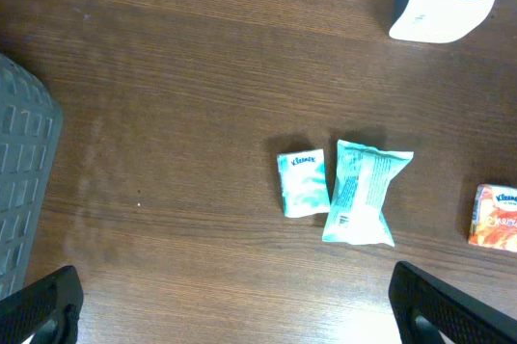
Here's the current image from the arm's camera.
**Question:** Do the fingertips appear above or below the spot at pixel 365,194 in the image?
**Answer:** The fingertips appear below the spot at pixel 365,194 in the image.

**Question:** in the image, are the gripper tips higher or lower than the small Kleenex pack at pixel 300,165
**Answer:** The gripper tips are lower in the image.

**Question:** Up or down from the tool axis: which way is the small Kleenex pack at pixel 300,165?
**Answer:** In the gripper's own frame, pointing straight at the small Kleenex pack at pixel 300,165 requires the gripper to move down.

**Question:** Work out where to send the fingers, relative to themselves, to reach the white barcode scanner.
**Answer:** 0.219 m to the right, 0.072 m up and 0.314 m forward from the fingertips.

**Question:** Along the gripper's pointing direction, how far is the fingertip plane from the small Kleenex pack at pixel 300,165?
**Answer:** About 0.257 m.

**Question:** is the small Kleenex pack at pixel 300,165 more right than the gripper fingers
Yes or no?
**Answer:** Yes

